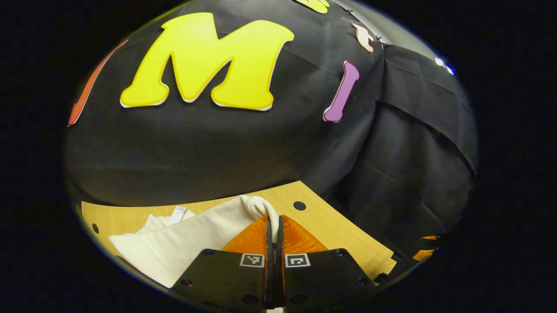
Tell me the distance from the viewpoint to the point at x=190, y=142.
11.1 in
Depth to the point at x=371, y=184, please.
26.4 in
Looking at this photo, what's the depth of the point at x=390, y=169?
23.4 in
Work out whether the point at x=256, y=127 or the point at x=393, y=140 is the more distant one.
the point at x=393, y=140
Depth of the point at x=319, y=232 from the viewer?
15.8 in
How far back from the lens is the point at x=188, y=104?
8.9 in
